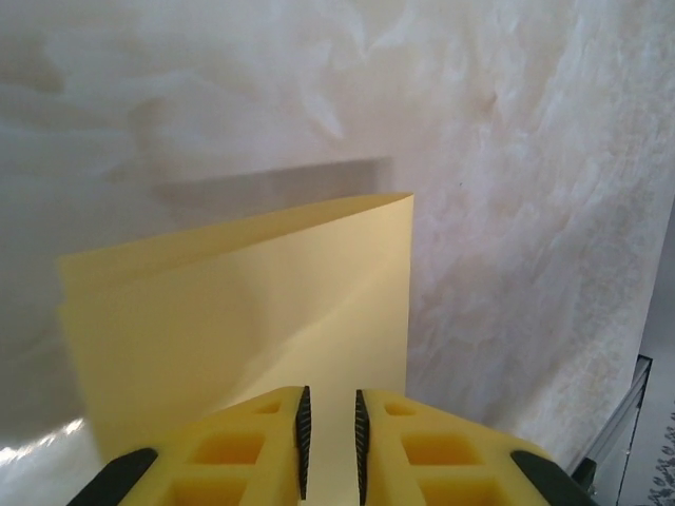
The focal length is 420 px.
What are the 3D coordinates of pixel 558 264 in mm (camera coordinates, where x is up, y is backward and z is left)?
(-5, -257, -142)

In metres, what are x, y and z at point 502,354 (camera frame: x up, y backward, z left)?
(-0.055, -0.233, -0.097)

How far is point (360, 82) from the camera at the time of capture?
0.396 ft

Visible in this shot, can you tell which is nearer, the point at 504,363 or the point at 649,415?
the point at 504,363

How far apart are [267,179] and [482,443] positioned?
3.03 inches

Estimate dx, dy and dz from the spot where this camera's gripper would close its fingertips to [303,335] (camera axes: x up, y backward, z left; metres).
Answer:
(0.013, -0.015, 0.008)

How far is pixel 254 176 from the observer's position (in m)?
0.106

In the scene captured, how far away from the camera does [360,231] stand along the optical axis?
0.112m

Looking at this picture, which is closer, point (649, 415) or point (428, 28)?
point (428, 28)

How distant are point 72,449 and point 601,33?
292 mm

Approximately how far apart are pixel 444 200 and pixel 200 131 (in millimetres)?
101

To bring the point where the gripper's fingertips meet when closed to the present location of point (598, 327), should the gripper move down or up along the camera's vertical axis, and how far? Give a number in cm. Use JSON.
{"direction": "down", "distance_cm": 2.6}

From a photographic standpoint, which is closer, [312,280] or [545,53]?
[312,280]

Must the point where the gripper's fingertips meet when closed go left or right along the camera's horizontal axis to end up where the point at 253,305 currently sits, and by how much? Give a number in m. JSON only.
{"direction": "left", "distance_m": 0.018}

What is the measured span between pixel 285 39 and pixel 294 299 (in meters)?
0.065

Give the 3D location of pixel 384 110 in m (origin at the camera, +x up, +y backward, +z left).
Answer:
(0.046, -0.130, -0.017)

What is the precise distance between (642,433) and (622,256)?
0.415 m

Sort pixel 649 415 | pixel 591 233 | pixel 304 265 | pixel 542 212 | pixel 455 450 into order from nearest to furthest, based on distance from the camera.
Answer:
pixel 455 450 → pixel 304 265 → pixel 542 212 → pixel 591 233 → pixel 649 415

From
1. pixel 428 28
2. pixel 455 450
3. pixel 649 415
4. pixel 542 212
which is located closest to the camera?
pixel 455 450

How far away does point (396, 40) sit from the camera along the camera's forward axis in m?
0.126

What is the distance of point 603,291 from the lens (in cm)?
33.9

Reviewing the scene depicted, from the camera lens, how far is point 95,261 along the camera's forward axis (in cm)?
8.3

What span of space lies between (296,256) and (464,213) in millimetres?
99

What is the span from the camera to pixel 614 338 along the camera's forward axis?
0.400 m

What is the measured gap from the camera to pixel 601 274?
1.061ft

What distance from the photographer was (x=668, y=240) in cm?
51.0

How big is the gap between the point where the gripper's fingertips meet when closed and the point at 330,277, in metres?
0.033
